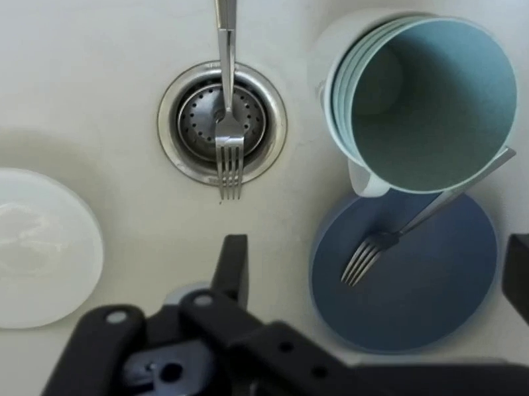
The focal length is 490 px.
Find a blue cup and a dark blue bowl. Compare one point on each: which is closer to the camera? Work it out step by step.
Blue cup: pixel (435, 104), depth ≈ 31.7 cm
Dark blue bowl: pixel (422, 286), depth ≈ 48.0 cm
Compare the depths: 31.7 < 48.0
Closer to the camera: blue cup
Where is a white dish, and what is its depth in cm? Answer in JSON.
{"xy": [9, 247], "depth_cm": 41.2}
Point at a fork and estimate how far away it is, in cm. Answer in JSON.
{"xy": [366, 260], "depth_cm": 48.2}
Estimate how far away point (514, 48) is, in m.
0.424
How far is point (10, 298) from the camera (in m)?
0.413
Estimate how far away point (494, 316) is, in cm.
46.1
